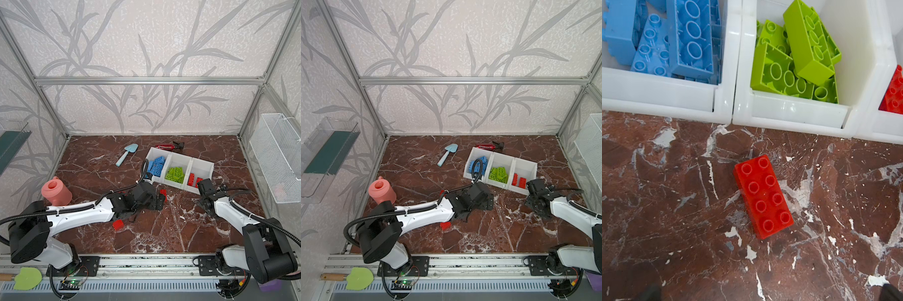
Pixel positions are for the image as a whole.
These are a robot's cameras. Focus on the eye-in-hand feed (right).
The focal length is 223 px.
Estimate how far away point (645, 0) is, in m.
0.211
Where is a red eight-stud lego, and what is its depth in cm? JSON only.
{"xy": [764, 196], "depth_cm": 19.3}
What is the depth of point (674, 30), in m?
0.176
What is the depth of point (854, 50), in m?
0.212
